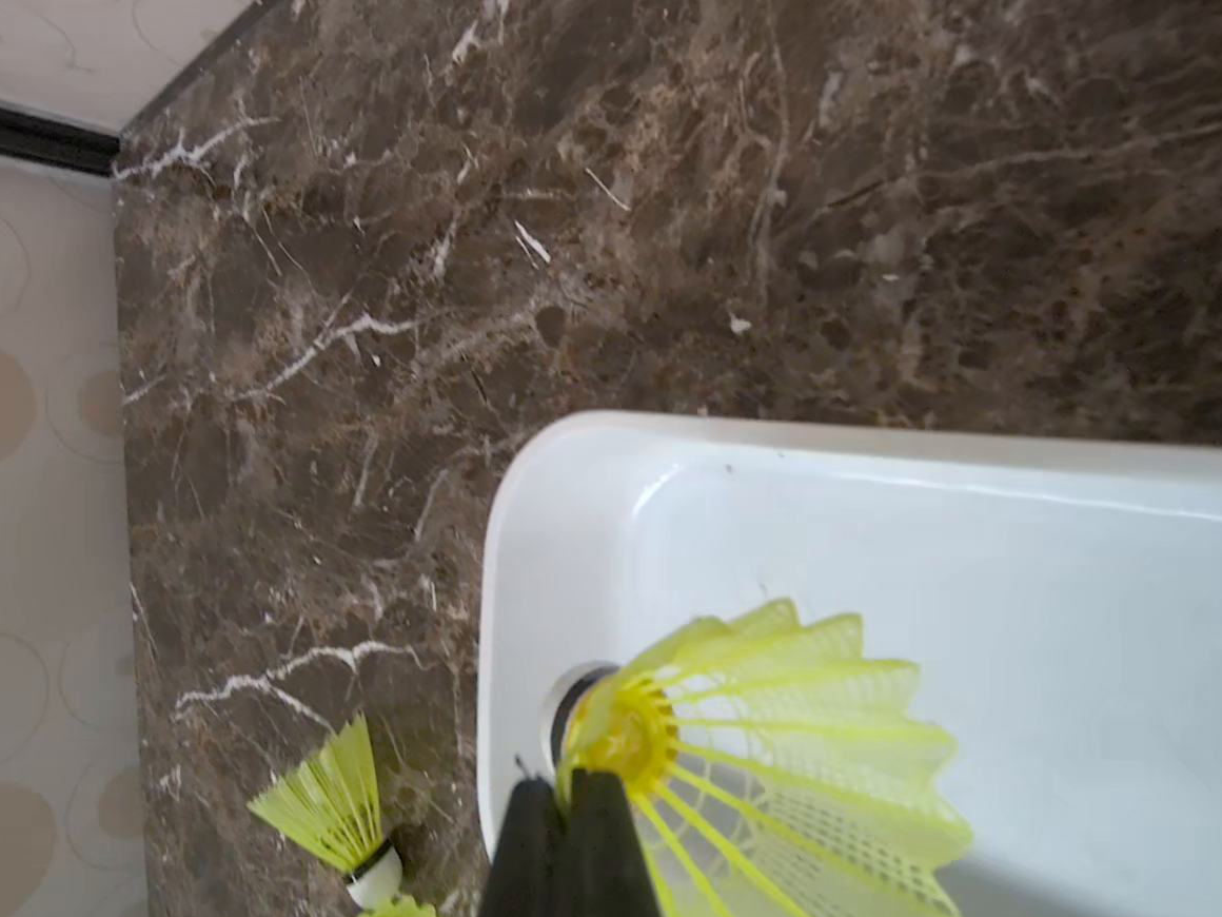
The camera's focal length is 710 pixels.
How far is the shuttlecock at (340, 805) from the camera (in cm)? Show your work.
Physical size: about 7.7 cm
Edges: (305, 761), (399, 881)
Size in pixels = sqrt((399 - 305)^2 + (881 - 761)^2) = 152 px
Depth = focal length * physical size / size in pixels = 710 * 7.7 / 152 = 36.0 cm
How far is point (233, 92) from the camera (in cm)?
47.3
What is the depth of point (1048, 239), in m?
0.189
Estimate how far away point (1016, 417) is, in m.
0.194
